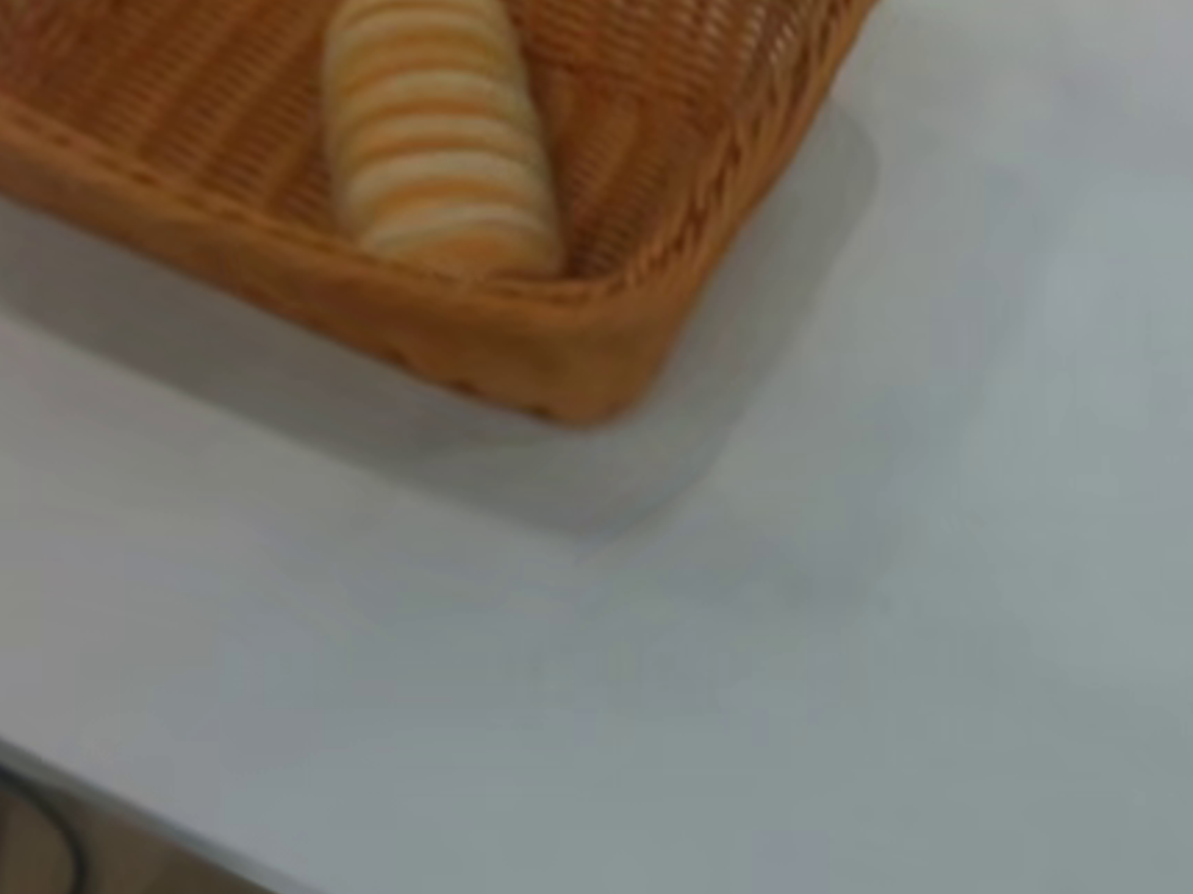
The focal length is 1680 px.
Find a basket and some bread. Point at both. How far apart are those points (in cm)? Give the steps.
Basket: at (534, 348), depth ≈ 43.8 cm
Bread: at (436, 123), depth ≈ 50.1 cm
Gap across the image ≈ 8.4 cm
Depth gap = 50.1 − 43.8 = 6.3 cm
Distance = √(gap across the image² + depth gap²) = √(8.4² + 6.3²) = 10.5 cm
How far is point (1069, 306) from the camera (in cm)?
54.7
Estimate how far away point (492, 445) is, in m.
0.51
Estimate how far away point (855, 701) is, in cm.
47.2
